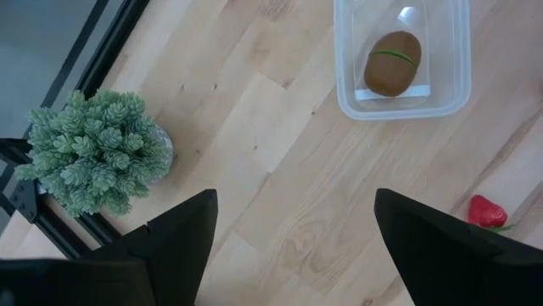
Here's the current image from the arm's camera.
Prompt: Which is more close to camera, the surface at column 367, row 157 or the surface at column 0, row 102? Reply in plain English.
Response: Of the surface at column 0, row 102 and the surface at column 367, row 157, the one nearer the lens is the surface at column 367, row 157.

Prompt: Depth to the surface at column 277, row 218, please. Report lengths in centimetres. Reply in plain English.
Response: In camera coordinates, the surface at column 277, row 218 has a depth of 34.8 cm.

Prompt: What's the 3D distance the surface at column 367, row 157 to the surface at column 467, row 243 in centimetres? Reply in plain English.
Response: The distance separating the surface at column 367, row 157 and the surface at column 467, row 243 is roughly 27.0 cm.

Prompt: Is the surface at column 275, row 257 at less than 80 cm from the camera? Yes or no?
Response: yes

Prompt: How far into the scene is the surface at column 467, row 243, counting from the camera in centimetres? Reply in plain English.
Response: The estimated depth of the surface at column 467, row 243 from the camera is 6.3 cm.

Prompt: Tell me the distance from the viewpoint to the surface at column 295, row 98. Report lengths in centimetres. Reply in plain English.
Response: The distance from the camera to the surface at column 295, row 98 is 34.6 cm.

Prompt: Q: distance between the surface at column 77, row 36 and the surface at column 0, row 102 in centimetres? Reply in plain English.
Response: Straight-line distance, the surface at column 77, row 36 to the surface at column 0, row 102: 68.1 cm.

